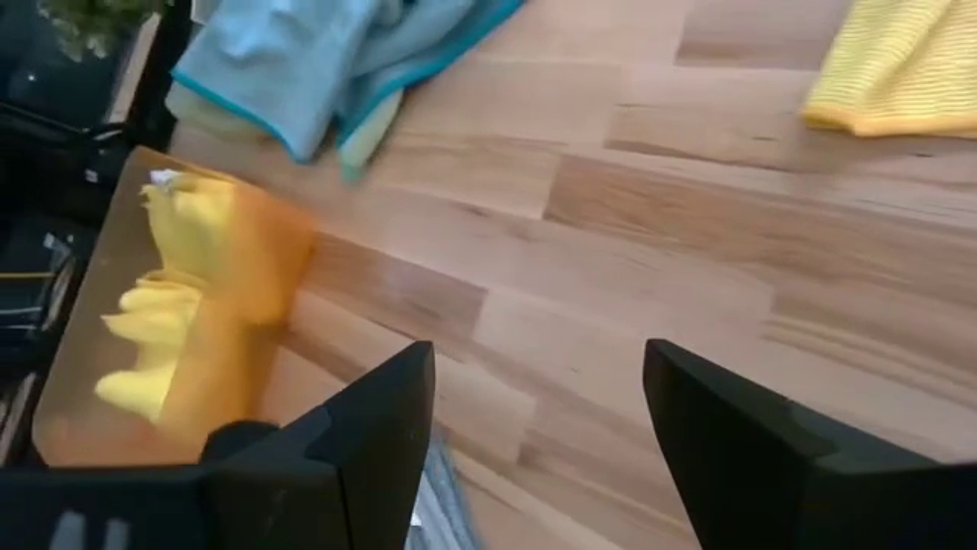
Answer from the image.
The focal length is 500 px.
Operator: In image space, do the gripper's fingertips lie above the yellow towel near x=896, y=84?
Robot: No.
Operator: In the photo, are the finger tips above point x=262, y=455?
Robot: Yes.
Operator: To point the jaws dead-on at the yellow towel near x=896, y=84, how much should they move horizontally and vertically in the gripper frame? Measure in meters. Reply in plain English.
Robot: Shift 0.144 meters right and 0.059 meters up.
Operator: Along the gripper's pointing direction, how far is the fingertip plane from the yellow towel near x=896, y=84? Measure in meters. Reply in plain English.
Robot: Looks like 0.107 meters.
